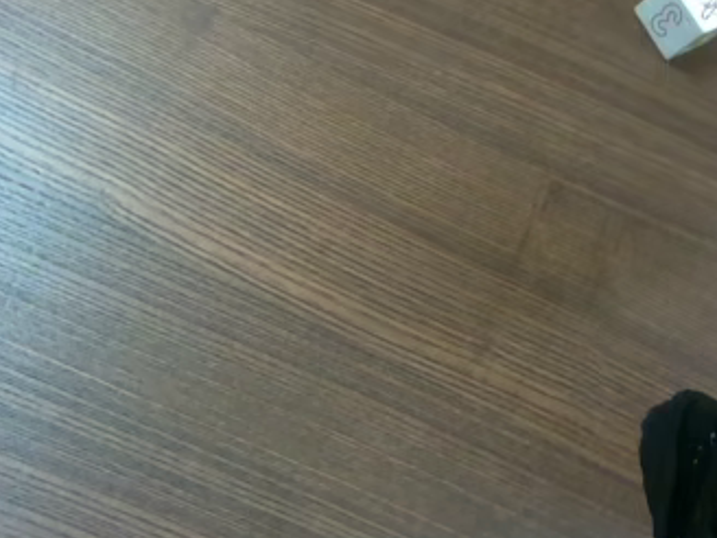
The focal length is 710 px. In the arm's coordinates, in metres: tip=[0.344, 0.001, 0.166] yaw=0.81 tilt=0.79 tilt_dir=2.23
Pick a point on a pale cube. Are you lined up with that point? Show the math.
Pale cube: at (696, 3)
Going straight down, the gripper lands at: (243, 419)
Error right in the picture ≈ 0.191 m
Error up in the picture ≈ 0.176 m
Picture right, in the arm's axes = (cos(yaw), sin(yaw)) = (cos(0.81), sin(0.81)) = (0.689, 0.724)
Picture up, in the arm's axes = (-sin(yaw), cos(yaw)) = (-0.724, 0.689)
Move = error right * picture right + error up * picture up = 0.191 * (0.689, 0.724) + 0.176 * (-0.724, 0.689) = (0.004, 0.260) m
Target = tip + move = (0.344, 0.001) + (0.004, 0.260) = (0.348, 0.261) m
Length of the move = sqrt(0.004^2 + 0.260^2) = 0.260 m
Lined up (within 0.02 m)? 0.260 >= 0.02, so no
